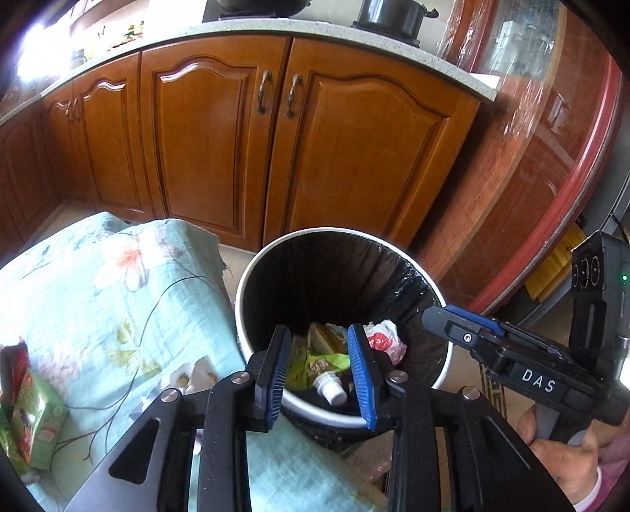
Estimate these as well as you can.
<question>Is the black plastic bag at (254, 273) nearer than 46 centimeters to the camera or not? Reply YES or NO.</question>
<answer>YES</answer>
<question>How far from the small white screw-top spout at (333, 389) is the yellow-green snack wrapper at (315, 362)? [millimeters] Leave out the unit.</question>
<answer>40</answer>
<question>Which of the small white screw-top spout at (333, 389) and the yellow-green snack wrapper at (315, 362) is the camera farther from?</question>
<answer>yellow-green snack wrapper</answer>
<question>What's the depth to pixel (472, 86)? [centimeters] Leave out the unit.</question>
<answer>33.4</answer>
